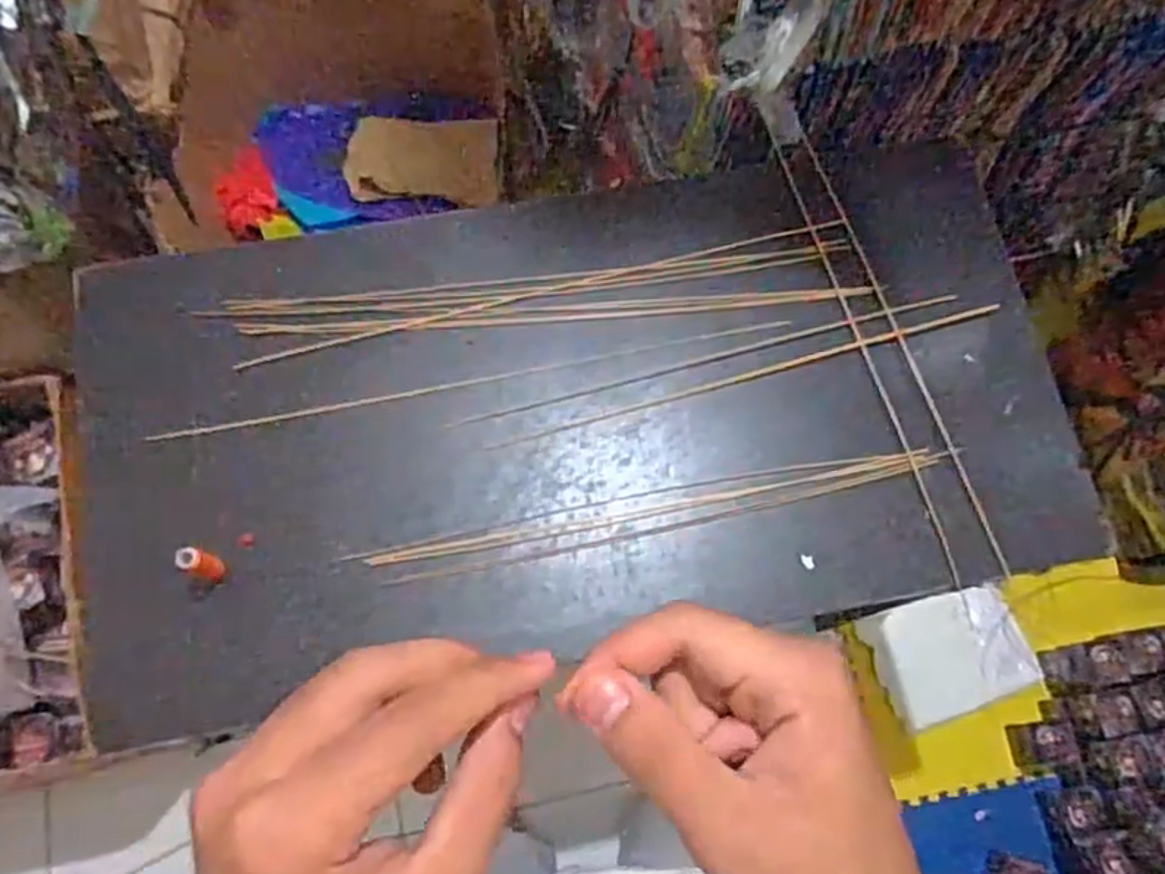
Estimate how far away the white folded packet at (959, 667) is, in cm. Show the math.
Opposite edges: (879, 684), (1019, 624)
True span ~ 23.3 cm
Span in the image = sqrt((1019 - 879)**2 + (684 - 624)**2) = 152 px
Focal length ~ 890 px
Depth = focal length * true span / span in the image = 890 * 23.3 / 152 = 136.4 cm
